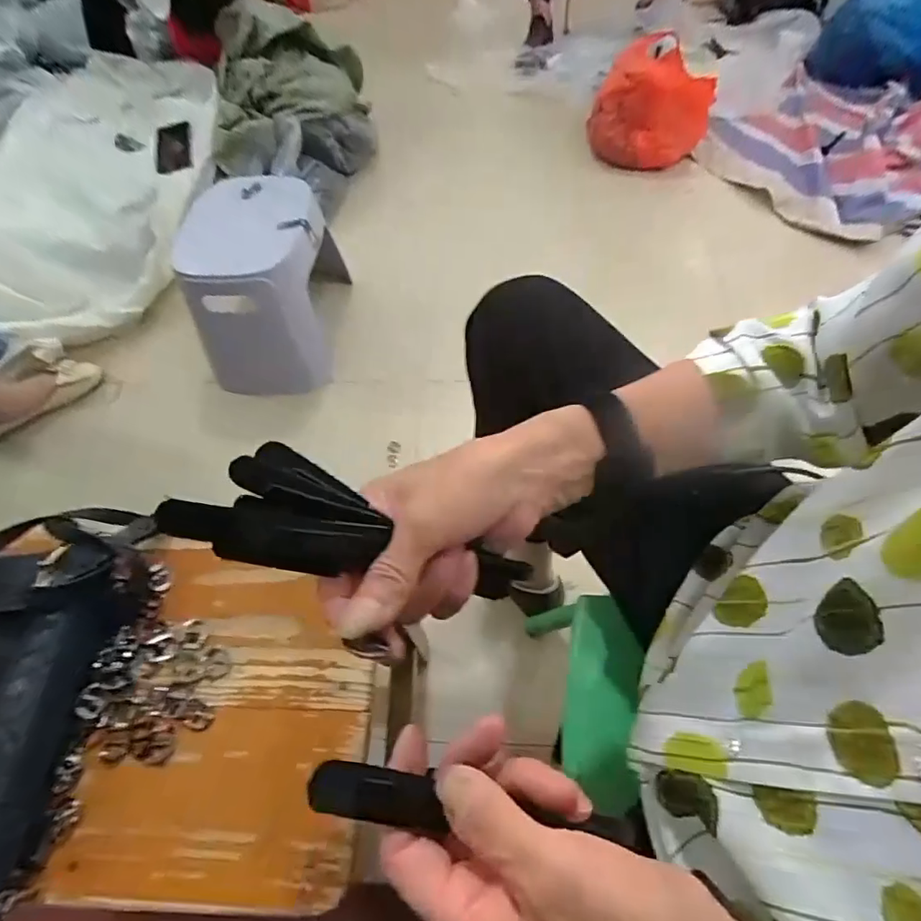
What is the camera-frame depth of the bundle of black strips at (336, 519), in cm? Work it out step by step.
Edge pixels: (157, 507), (532, 571)
Real size parallel to the image plane ≈ 18.4 cm
Size in pixels = √((532 - 157)² + (571 - 507)²) = 380 px
Focal length ≈ 530 px
Depth = focal length · real size / size in pixels = 530 · 18.4 / 380 = 25.7 cm
